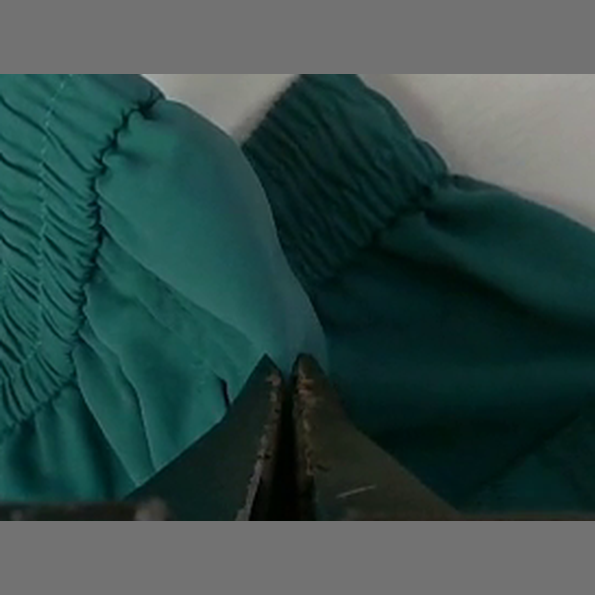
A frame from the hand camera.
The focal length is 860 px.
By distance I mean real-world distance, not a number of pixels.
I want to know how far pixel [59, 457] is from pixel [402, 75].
16.8 centimeters
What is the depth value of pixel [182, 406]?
24.2 centimeters
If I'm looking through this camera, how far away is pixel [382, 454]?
10.1 centimeters
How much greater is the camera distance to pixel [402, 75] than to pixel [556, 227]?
4.0 centimeters
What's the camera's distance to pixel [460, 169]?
26.4 centimeters
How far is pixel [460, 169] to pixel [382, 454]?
17.8 centimeters
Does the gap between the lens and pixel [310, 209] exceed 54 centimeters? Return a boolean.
false
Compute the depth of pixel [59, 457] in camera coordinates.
27.6 centimeters
